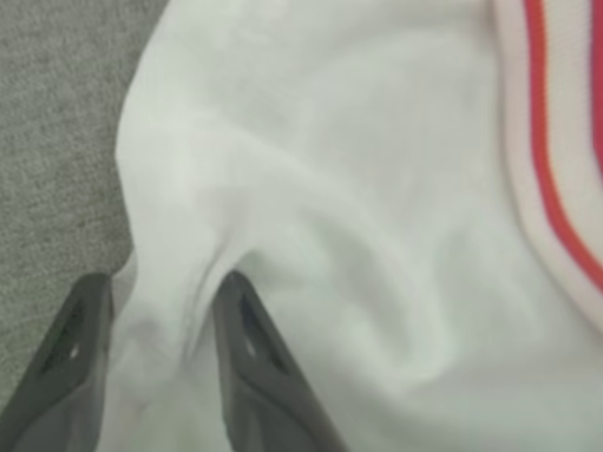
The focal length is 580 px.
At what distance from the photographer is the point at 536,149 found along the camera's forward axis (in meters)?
0.119

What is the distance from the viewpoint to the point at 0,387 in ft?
0.327

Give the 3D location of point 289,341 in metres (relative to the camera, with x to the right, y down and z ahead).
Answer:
(-0.002, 0.020, 0.103)

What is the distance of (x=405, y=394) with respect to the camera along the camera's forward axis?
0.352 ft

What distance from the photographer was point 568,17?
11.7 centimetres

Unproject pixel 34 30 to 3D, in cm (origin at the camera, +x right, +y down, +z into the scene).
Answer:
(-5.2, -3.9, 10.6)

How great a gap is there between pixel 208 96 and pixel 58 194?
0.112 ft

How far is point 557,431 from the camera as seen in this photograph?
112 mm

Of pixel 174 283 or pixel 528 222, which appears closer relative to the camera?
pixel 174 283

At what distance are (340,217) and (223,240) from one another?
0.071ft

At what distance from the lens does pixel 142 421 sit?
3.87 inches

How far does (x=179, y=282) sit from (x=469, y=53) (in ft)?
0.220

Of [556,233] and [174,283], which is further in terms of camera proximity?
[556,233]

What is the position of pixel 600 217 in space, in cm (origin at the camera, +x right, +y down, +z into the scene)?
(5.2, -0.1, 12.0)

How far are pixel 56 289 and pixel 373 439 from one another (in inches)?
2.54

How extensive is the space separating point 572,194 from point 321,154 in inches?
1.79

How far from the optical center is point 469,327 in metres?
0.114

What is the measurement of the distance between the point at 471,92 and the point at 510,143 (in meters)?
0.012

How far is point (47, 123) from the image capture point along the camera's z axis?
10.5 centimetres

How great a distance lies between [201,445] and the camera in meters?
0.102
